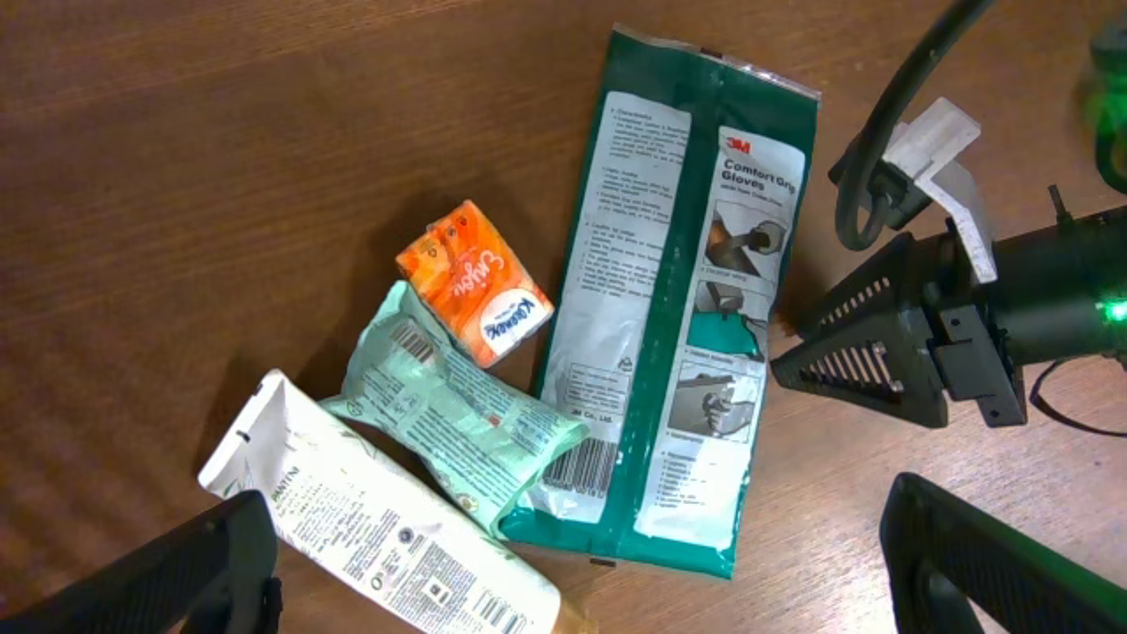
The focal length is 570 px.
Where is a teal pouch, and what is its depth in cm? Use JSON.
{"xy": [701, 134], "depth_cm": 33.6}
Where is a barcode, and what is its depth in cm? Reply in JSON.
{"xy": [581, 469], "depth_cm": 31.7}
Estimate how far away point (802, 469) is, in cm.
35.3
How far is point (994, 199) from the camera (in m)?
0.384
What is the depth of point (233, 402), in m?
0.300
